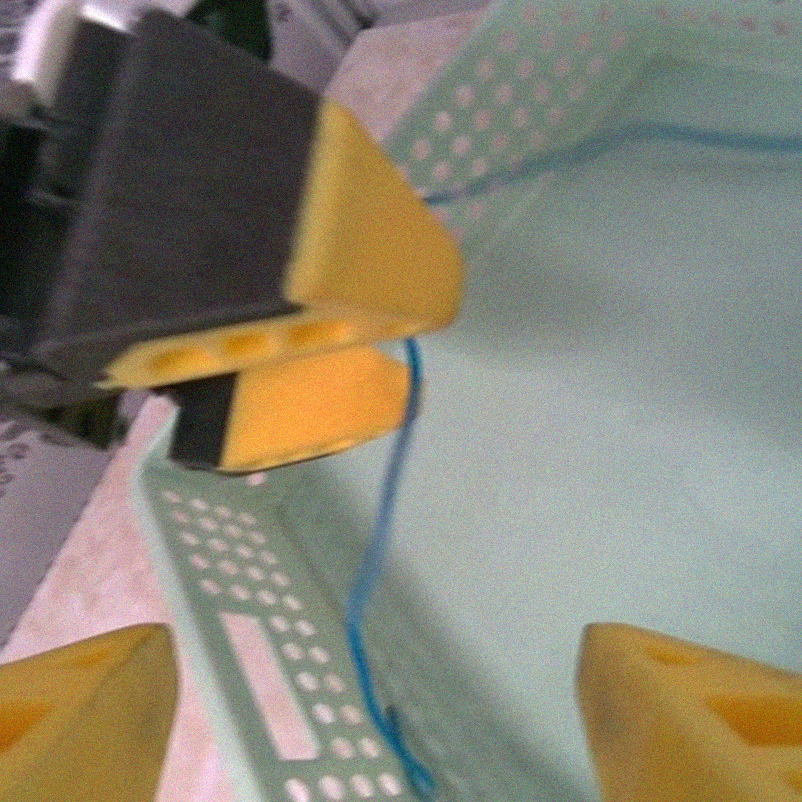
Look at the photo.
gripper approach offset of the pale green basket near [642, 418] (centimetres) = 15.4
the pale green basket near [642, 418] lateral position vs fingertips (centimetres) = right 10.2
